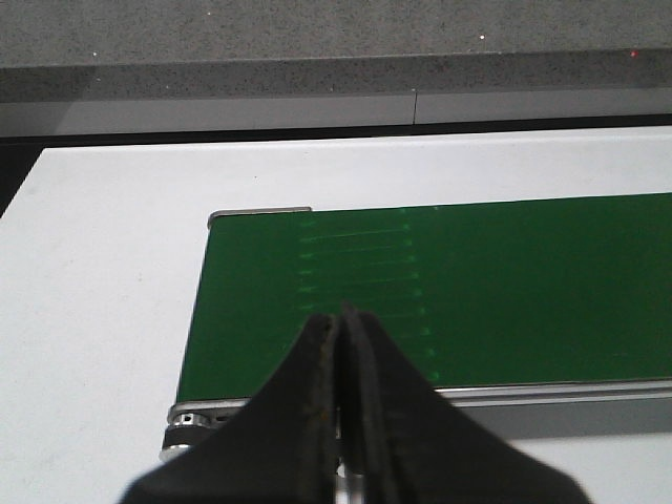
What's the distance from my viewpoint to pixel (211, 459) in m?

0.061 m

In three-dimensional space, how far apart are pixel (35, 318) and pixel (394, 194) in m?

0.330 m

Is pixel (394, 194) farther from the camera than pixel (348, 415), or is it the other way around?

Pixel (394, 194)

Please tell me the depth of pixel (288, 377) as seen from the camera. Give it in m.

0.086 m

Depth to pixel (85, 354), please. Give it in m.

0.394 m

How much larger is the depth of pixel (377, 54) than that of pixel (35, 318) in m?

0.091 m

